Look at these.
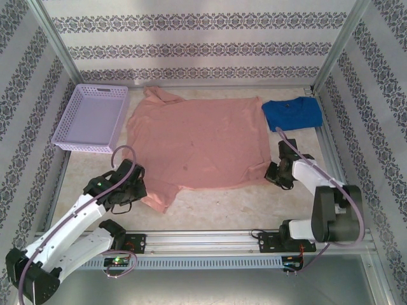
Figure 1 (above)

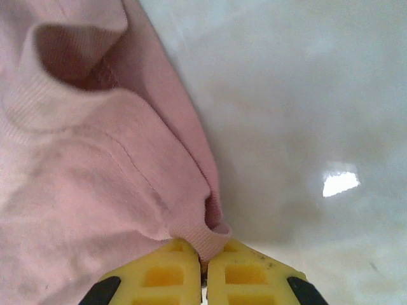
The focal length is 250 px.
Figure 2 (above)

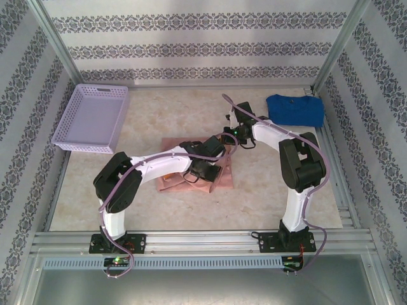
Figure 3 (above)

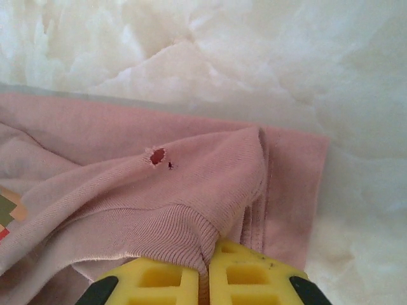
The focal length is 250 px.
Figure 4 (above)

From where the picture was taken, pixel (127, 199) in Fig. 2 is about 97 mm away.
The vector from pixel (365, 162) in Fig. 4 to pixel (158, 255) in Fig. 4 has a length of 90 mm.
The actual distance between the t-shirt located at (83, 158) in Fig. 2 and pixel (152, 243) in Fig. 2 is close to 44 mm.
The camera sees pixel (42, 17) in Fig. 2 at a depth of 85 mm.
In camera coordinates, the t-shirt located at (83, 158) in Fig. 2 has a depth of 95 mm.
